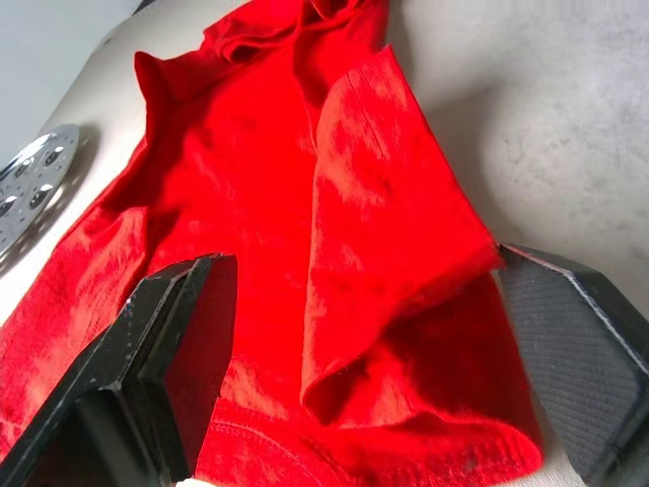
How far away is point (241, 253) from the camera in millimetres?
179

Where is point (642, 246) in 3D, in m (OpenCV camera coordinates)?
(0.081, 0.001, 0.099)

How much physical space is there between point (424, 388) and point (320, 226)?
2.55 inches

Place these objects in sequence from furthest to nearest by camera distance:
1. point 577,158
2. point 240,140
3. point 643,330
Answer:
point 240,140
point 577,158
point 643,330

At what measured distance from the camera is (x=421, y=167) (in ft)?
0.406

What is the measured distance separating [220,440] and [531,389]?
3.89 inches

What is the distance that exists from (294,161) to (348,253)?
9.2 centimetres

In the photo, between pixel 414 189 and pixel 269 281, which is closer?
pixel 414 189

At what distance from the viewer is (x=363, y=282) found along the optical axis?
0.110 meters

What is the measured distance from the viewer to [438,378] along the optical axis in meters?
0.093

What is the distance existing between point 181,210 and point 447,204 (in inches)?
6.38

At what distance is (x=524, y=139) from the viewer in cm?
13.4

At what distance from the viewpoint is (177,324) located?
6.5 centimetres

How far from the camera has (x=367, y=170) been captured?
0.132 metres

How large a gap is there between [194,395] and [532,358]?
0.225 feet

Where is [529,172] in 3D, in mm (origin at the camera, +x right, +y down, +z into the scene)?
(66, -22, 127)

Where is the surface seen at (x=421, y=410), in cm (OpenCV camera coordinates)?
(2.2, 3.9, 9.0)

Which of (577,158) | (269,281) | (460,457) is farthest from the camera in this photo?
(269,281)

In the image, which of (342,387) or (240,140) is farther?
(240,140)

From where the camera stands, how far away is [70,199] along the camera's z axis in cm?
30.9

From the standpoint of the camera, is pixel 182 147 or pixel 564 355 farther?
pixel 182 147

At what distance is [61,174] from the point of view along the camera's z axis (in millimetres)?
326

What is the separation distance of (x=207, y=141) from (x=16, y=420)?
181 millimetres
